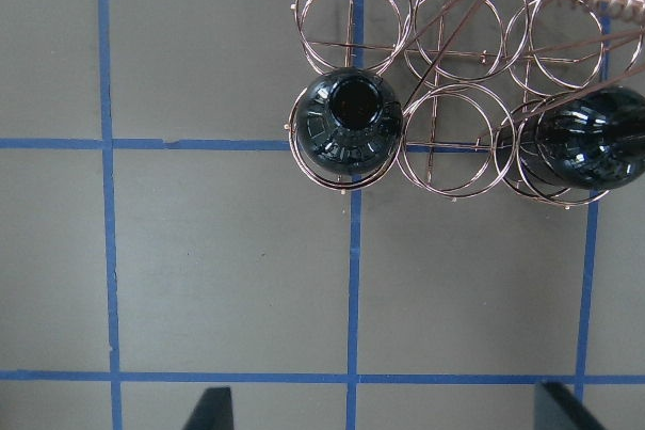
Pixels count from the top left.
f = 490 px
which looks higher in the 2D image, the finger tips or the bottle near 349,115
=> the bottle near 349,115
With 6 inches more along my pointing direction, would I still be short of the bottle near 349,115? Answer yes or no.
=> no
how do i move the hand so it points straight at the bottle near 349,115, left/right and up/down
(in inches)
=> left 0.4 inches; up 3.8 inches
